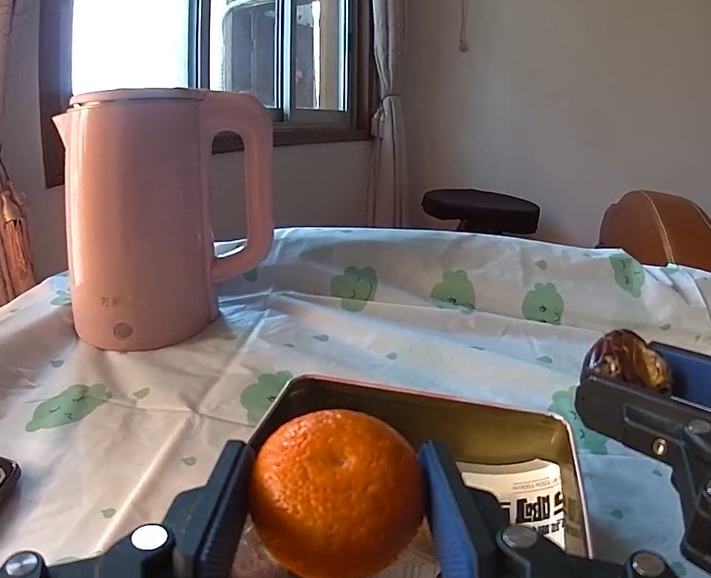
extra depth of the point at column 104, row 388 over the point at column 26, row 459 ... 3.1 inches
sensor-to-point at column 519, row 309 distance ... 16.6 inches
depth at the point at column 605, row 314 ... 16.1 inches
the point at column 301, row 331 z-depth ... 14.9 inches
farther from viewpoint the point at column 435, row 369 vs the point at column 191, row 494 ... the point at column 435, row 369
